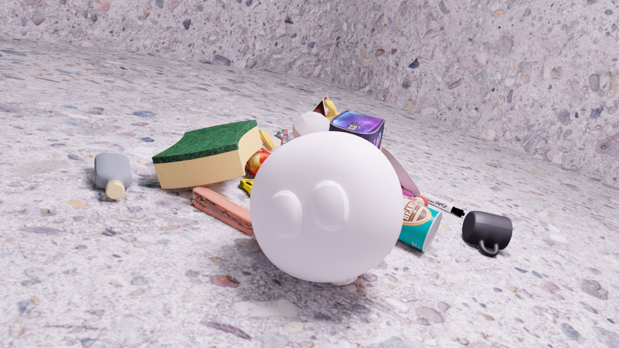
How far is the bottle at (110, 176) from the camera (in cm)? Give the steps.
Opposite edges: (112, 152), (112, 199)
Real span ~ 9.9 cm
Apparent span = 199 - 152 = 47 px
Focal length ~ 440 px
Depth = focal length * real span / apparent span = 440 * 9.9 / 47 = 92.7 cm
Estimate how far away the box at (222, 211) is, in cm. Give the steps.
Opposite edges: (192, 192), (251, 223)
Real span ~ 13.9 cm
Apparent span = sqrt((251 - 192)**2 + (223 - 192)**2) = 67 px
Depth = focal length * real span / apparent span = 440 * 13.9 / 67 = 91.3 cm
